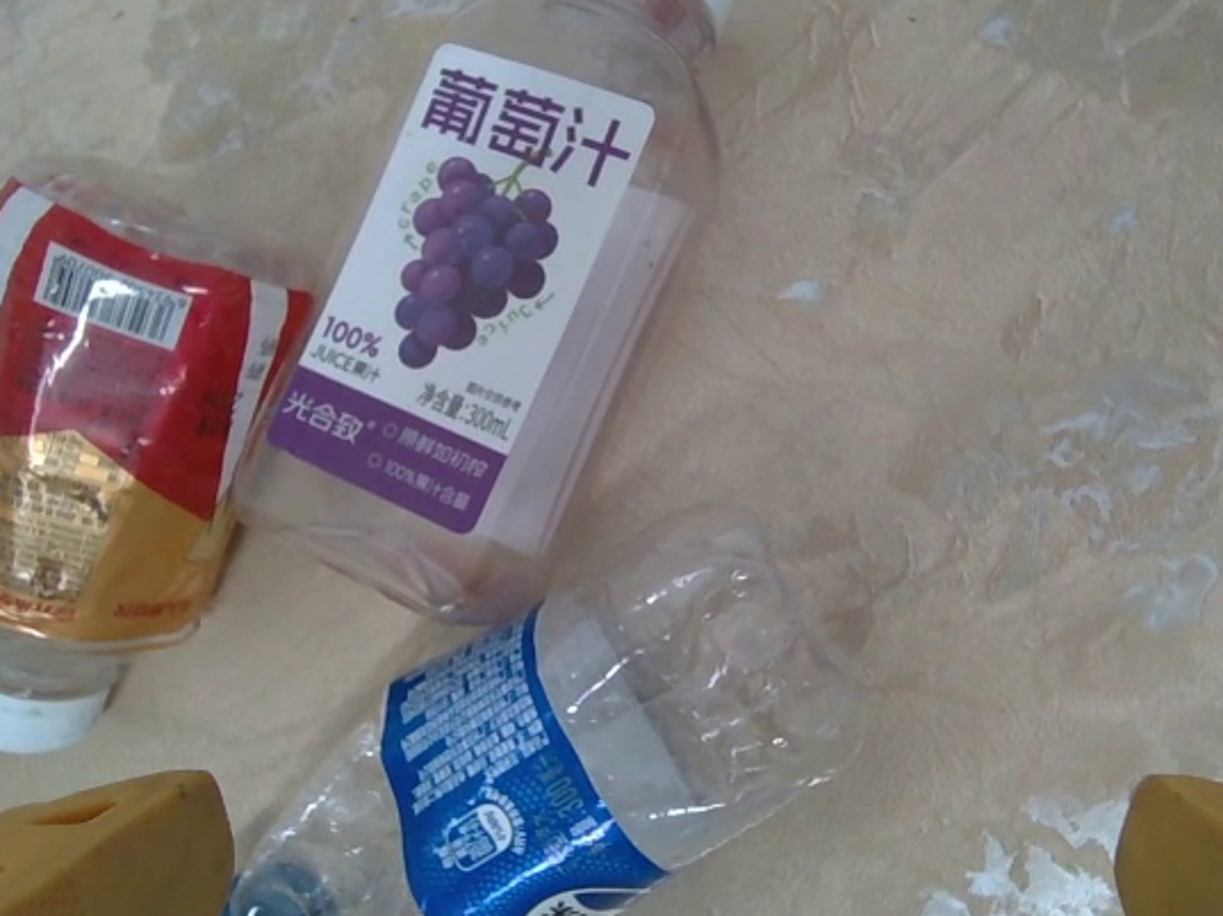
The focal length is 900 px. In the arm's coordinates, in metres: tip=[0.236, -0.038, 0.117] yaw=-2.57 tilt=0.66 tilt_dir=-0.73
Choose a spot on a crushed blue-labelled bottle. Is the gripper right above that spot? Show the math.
Crushed blue-labelled bottle: pixel (531, 778)
Where the gripper would land: (748, 750)
Gap right in the image ≈ -0.038 m
Gap up in the image ≈ -0.005 m
Image right, in the arm's axes = (cos(yaw), sin(yaw)) = (cos(-2.57), sin(-2.57)) = (-0.841, -0.541)
Image up, in the arm's axes = (-sin(yaw), cos(yaw)) = (0.541, -0.841)
Move = gap right × image right + gap up × image up = -0.038 × (-0.841, -0.541) + (-0.005) × (0.541, -0.841) = (0.029, 0.025) m
Target = tip + move = (0.236, -0.038) + (0.029, 0.025) = (0.265, -0.013) m
Length of the move = √(0.029² + 0.025²) = 0.038 m
Lined up (within 0.02 m)? 0.038 ≥ 0.02, so no
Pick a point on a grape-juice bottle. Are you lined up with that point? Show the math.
Grape-juice bottle: pixel (427, 436)
Where the gripper would land: (748, 750)
Gap right in the image ≈ -0.063 m
Gap up in the image ≈ 0.059 m
Image right, in the arm's axes = (cos(yaw), sin(yaw)) = (cos(-2.57), sin(-2.57)) = (-0.841, -0.541)
Image up, in the arm's axes = (-sin(yaw), cos(yaw)) = (0.541, -0.841)
Move = gap right × image right + gap up × image up = -0.063 × (-0.841, -0.541) + 0.059 × (0.541, -0.841) = (0.085, -0.016) m
Target = tip + move = (0.236, -0.038) + (0.085, -0.016) = (0.321, -0.054) m
Length of the move = √(0.085² + (-0.016)²) = 0.086 m
Lined up (within 0.02 m)? 0.086 ≥ 0.02, so no
